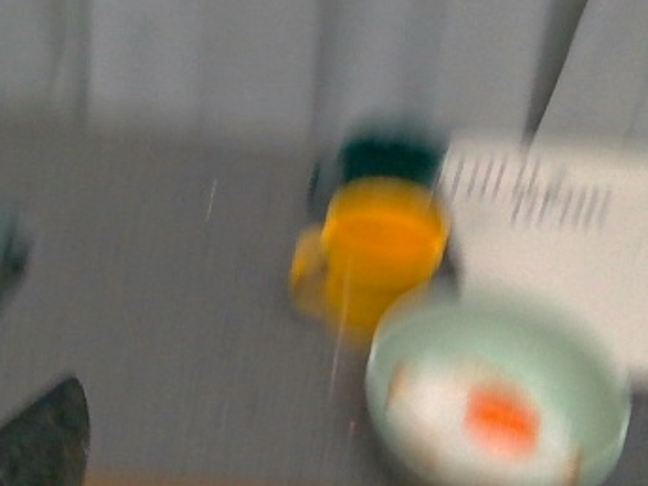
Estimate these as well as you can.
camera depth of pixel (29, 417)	84 mm
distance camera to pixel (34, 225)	542 mm
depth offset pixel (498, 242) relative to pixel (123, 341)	104 mm
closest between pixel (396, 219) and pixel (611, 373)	Pixel (611, 373)
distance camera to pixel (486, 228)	574 mm
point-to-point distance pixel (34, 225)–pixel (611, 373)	398 mm
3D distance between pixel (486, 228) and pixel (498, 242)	17 mm
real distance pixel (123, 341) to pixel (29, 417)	385 mm
